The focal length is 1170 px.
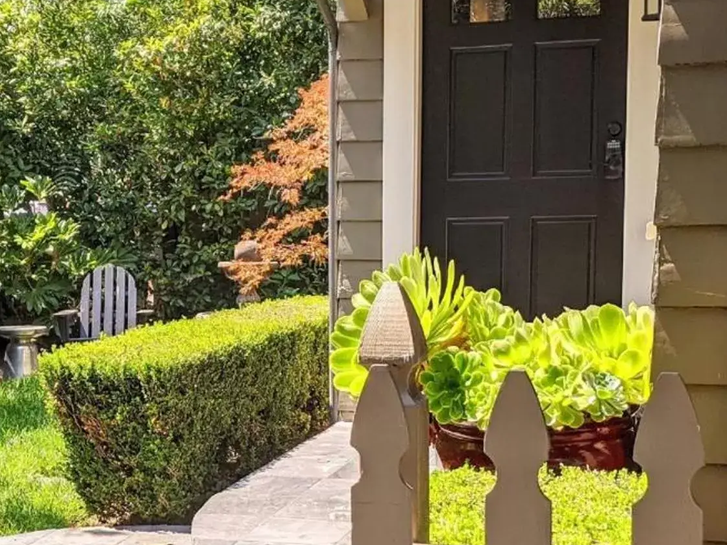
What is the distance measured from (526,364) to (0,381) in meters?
5.94

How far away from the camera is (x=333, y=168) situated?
6.09 metres

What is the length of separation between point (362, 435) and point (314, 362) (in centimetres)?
508

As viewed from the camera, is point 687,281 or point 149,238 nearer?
point 687,281

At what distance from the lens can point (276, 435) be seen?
19.9ft

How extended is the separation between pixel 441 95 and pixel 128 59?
593cm

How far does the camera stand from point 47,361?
5000mm

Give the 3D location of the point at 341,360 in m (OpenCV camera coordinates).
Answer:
(-0.09, 0.34, 4.46)

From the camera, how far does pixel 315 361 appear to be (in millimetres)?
6576

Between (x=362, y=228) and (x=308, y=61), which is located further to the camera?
(x=308, y=61)

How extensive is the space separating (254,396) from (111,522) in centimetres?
106

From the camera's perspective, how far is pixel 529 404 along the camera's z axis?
1.45 metres

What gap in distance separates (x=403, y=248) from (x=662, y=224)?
306cm

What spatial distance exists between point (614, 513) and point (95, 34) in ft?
33.5

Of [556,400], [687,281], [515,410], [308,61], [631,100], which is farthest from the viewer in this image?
[308,61]

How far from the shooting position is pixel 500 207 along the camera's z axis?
5851 mm

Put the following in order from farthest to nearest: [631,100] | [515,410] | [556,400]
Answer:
[631,100]
[556,400]
[515,410]

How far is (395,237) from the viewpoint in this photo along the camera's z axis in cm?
586

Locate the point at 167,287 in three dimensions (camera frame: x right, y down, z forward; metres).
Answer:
(-1.81, 0.14, 10.64)

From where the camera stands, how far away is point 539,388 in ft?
12.2

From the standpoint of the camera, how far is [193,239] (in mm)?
10747

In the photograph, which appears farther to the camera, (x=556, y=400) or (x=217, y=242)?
(x=217, y=242)

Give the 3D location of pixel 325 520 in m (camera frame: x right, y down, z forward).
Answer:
(-0.14, 0.90, 4.18)
